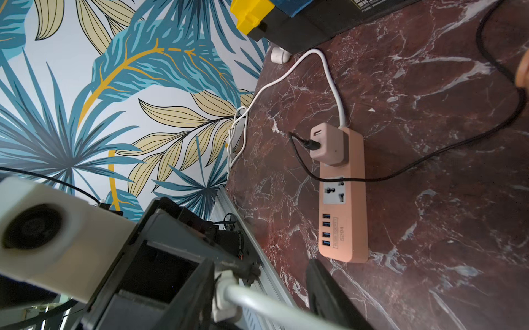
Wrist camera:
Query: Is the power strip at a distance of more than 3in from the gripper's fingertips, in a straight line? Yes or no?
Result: yes
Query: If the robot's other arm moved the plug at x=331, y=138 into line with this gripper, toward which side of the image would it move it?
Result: left
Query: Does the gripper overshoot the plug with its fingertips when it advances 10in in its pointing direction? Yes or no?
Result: yes
